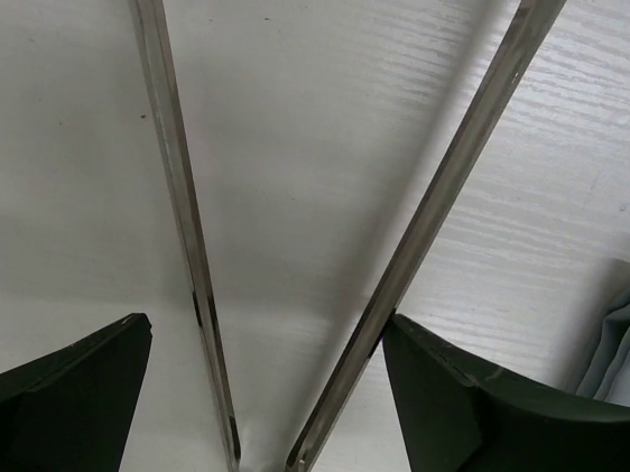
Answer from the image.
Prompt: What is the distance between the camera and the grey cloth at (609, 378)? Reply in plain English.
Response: It's about 145 millimetres away.

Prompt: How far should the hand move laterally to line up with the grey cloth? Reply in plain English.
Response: Something like 116 millimetres right.

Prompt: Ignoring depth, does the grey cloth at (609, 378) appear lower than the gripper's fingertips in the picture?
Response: Yes.

